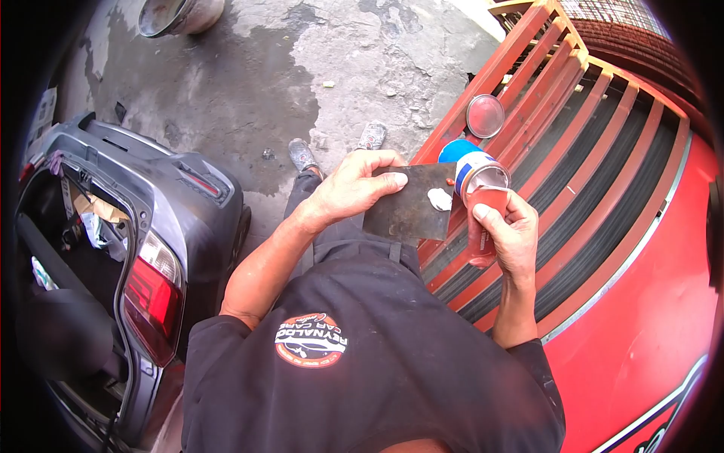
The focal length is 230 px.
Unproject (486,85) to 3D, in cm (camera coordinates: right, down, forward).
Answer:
(36.7, -48.9, 58.1)

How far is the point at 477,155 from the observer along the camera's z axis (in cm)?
60.3

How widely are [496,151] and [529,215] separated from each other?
2.071ft

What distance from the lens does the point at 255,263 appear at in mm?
284

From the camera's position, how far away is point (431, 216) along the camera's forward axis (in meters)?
0.33

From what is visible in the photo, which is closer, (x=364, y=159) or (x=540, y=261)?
(x=364, y=159)

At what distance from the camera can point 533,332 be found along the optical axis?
1.023ft

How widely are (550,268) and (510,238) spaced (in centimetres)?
56.2

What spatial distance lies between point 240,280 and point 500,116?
2.845 ft

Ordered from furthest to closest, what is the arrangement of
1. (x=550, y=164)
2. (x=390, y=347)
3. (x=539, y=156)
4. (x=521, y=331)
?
(x=539, y=156), (x=550, y=164), (x=521, y=331), (x=390, y=347)

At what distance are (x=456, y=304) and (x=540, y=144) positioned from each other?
0.86 meters

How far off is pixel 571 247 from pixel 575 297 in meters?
0.17

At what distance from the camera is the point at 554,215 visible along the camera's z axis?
63.9 cm

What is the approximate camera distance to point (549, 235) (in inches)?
28.22

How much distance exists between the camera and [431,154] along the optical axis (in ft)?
2.38

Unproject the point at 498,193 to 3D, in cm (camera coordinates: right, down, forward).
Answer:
(15.0, -5.0, 25.1)

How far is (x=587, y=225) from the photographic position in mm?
528

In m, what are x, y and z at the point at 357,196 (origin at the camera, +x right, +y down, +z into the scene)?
(-0.020, -0.043, 0.254)

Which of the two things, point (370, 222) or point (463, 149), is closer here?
point (370, 222)

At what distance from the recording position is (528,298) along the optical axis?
0.28 meters

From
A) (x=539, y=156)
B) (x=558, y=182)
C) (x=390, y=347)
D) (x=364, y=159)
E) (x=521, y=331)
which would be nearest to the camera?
(x=390, y=347)

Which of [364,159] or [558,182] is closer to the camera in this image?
[364,159]

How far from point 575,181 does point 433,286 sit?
2.451 feet
